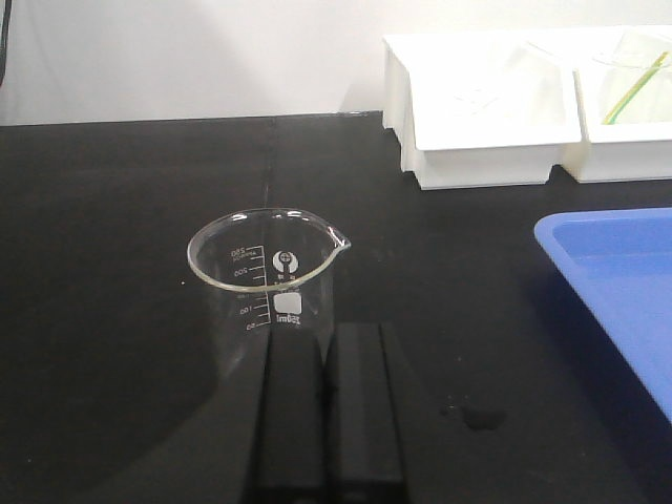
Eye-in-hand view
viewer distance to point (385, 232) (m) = 0.457
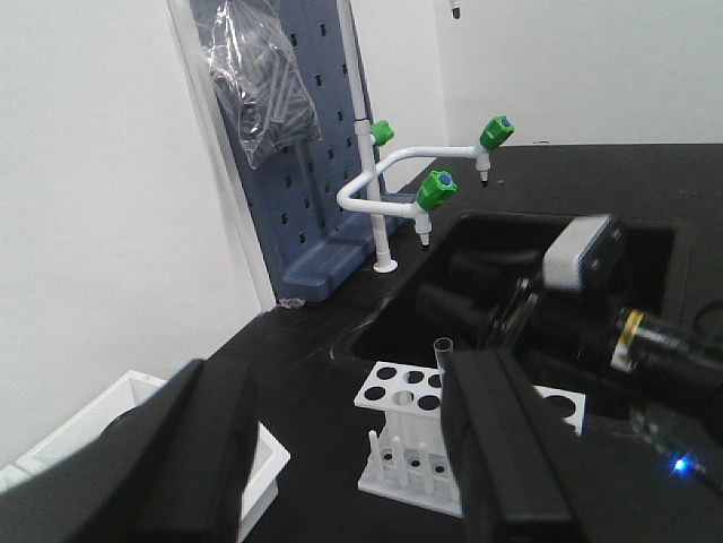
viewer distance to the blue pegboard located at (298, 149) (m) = 0.965
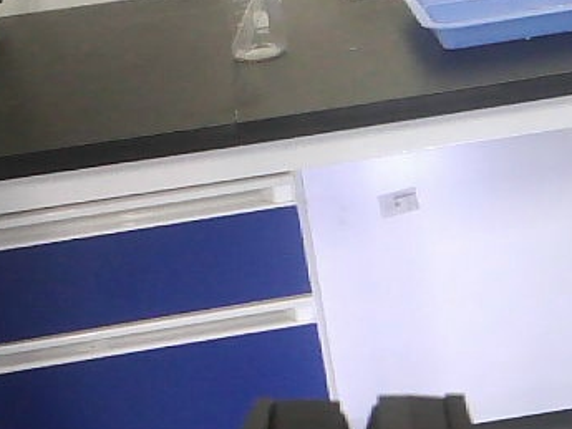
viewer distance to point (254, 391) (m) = 0.928
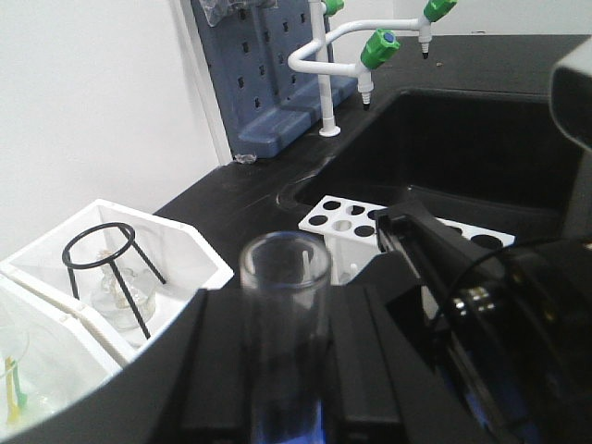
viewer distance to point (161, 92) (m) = 0.805
